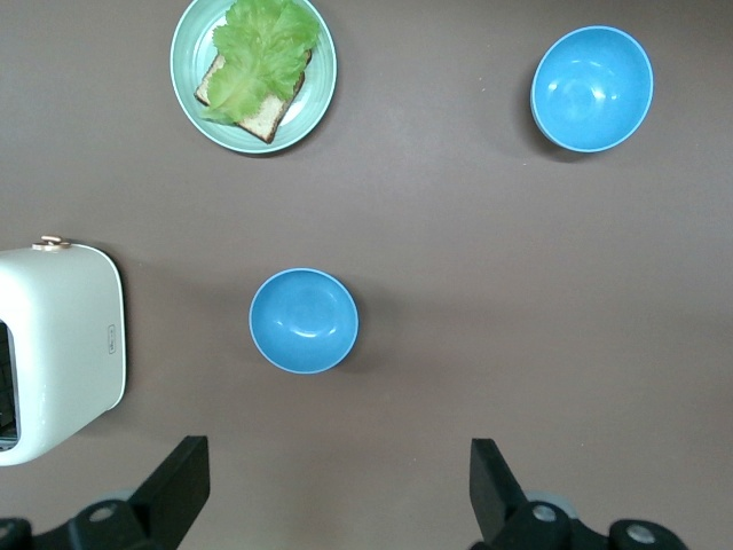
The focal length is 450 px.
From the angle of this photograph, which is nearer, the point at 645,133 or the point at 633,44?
the point at 633,44

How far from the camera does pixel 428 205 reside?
0.565 metres

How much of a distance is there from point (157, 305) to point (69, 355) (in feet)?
0.423

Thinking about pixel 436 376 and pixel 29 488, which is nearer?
pixel 436 376

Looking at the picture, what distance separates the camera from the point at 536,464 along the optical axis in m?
0.625

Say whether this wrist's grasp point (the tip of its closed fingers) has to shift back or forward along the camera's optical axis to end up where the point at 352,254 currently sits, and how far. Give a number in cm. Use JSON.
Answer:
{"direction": "forward", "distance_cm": 41.6}

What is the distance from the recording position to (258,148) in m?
0.543

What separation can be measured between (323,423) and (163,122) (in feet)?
1.483

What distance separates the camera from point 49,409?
47.8cm

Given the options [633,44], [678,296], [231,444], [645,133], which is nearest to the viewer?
[633,44]

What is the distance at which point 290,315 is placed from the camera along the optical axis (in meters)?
0.588

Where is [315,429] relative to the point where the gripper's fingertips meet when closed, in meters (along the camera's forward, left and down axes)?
(0.463, 0.067, 0.149)

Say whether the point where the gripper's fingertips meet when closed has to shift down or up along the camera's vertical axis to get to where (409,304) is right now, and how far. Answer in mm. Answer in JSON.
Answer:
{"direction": "up", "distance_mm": 30}

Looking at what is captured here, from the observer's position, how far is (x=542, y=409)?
61.0 centimetres

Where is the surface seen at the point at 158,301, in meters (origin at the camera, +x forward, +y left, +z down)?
(0.601, 0.288, 0.030)

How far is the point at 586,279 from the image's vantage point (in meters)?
0.575

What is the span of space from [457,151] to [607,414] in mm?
412

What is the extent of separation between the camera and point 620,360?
1.948 ft

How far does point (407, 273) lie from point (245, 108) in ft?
0.927

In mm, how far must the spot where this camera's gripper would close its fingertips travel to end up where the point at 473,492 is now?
49

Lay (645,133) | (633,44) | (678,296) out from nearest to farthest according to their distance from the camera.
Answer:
(633,44) < (645,133) < (678,296)

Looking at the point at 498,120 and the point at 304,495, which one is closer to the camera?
the point at 498,120

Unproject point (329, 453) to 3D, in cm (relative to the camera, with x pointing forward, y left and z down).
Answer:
(63.3, 5.8, 24.8)

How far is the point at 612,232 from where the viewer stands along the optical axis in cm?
56.3

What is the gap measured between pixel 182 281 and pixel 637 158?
23.81 inches

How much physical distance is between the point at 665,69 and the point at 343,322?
19.64 inches

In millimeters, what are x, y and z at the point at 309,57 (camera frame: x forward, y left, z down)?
(528, 72, -265)
